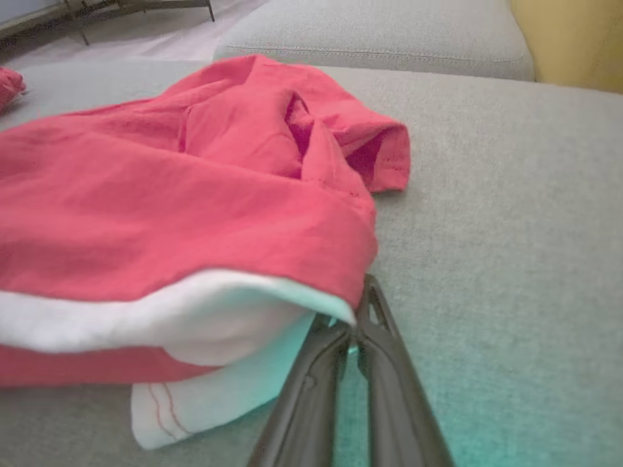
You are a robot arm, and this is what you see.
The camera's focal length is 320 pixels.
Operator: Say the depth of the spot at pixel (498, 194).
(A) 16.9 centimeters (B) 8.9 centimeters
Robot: A
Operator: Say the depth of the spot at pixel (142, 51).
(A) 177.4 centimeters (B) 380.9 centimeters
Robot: A
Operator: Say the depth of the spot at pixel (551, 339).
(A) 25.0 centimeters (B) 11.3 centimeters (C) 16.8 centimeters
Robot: B
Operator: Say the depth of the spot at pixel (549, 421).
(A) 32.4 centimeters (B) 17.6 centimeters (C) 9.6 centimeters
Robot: C
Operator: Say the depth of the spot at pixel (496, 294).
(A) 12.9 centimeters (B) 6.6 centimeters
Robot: A
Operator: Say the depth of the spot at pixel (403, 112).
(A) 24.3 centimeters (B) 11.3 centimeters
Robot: A
